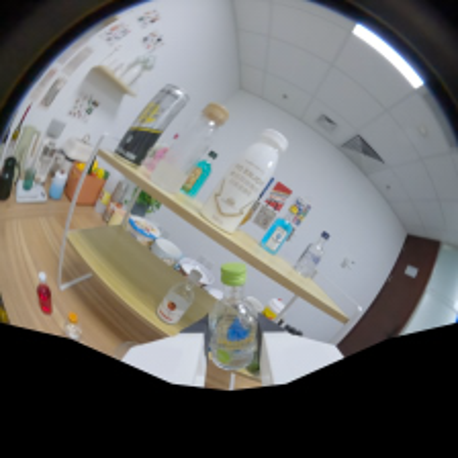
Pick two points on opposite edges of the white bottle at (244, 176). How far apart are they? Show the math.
Physical size ≈ 4.5 cm
Edge pixels: (232, 168), (262, 189)
Apparent size = √((262 − 232)² + (189 − 168)²) = 37 px
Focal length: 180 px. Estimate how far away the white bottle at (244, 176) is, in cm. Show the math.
Depth = focal length × physical size / apparent size = 180 × 4.5 / 37 = 21.9 cm
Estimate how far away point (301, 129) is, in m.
1.892
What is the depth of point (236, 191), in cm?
20.6
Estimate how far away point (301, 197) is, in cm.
196.2
